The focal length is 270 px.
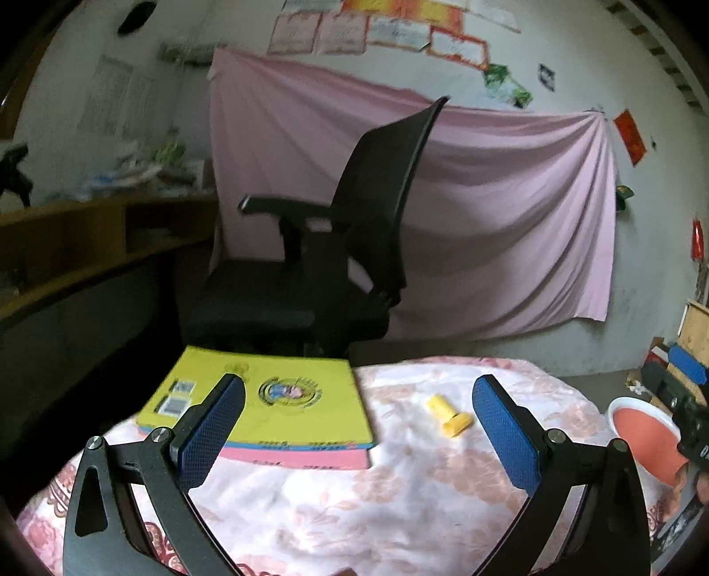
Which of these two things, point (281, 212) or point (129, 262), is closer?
point (281, 212)

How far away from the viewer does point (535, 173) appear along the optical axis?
0.882 m

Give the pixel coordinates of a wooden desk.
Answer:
[88,248]

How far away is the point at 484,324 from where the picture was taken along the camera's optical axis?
105.0 cm

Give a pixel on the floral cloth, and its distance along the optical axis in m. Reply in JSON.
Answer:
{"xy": [399, 497], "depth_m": 0.153}

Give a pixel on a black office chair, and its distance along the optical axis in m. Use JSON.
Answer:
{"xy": [319, 274], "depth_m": 0.407}

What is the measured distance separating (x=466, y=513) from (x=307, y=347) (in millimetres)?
365

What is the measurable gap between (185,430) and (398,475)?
165 millimetres

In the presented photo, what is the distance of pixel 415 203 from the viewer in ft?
2.969

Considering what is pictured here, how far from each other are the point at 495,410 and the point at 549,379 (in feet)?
0.991

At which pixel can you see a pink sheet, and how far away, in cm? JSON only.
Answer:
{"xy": [509, 230], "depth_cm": 93.6}

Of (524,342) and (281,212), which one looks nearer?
(281,212)

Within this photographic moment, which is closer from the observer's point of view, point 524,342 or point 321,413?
point 321,413

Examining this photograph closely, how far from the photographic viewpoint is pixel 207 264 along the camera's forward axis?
37.61 inches

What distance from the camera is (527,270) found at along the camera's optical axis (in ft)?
3.233

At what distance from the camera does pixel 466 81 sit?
2.597 ft

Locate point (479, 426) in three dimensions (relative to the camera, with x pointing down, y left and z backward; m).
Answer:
(0.128, -0.124, -0.233)

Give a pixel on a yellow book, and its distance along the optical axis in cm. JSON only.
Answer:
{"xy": [266, 396], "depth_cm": 23.8}

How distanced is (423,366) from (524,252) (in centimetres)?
95.9

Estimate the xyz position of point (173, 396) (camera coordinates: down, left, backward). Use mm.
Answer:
(93, 175, -205)

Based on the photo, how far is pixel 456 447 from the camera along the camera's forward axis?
205 millimetres

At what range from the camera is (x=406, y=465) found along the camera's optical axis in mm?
182
